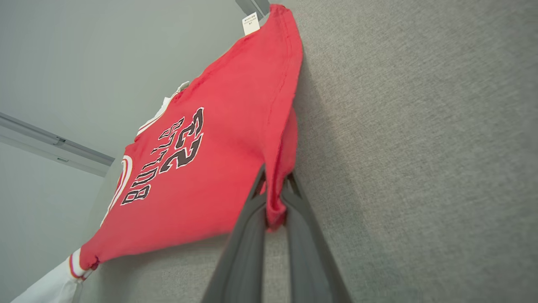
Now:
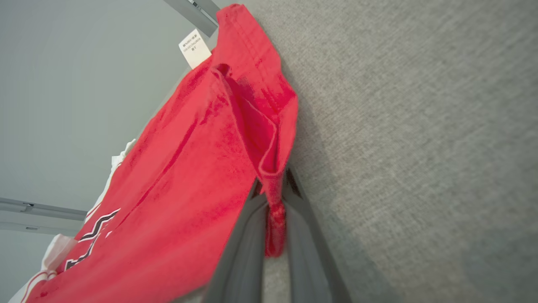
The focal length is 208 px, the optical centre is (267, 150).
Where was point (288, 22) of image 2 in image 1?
[321, 27]
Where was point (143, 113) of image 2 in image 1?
[178, 77]
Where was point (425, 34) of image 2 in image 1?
[391, 50]
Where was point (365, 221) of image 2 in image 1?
[338, 136]
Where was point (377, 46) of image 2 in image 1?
[367, 53]
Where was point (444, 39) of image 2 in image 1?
[399, 55]
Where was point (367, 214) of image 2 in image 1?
[340, 133]
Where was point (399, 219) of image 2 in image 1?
[354, 135]
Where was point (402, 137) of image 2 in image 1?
[365, 100]
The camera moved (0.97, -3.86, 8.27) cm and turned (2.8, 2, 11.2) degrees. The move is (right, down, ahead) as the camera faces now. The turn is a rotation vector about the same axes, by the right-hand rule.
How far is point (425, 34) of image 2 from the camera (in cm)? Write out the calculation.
In image 1: (391, 50)
Lens distortion: small
Without the rotation = (391, 50) rotated by (-2.8, -2, -11.2) degrees = (359, 43)
Disparity in x = 359 - 425 = -66 px
Pixels from centre = 359 - 267 = 92 px
Depth = (focal length * move right - pixels from centre * move ahead) / disparity = (208 * 0.97 - 92 * 8.27) / (-66) = (201.76 - 760.84) / (-66) = -559.08 / (-66) = 8.5 cm
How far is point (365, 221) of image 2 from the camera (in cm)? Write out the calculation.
In image 1: (338, 136)
Lens distortion: small
Without the rotation = (338, 136) rotated by (-2.8, -2, -11.2) degrees = (327, 134)
Disparity in y = 134 - 221 = -87 px
Pixels from centre = 134 - 150 = -16 px
Depth = (focal length * move down - pixels from centre * move ahead) / disparity = (208 * (-3.86) - (-16) * 8.27) / (-87) = (-802.88 - (-132.32)) / (-87) = -670.56 / (-87) = 7.7 cm
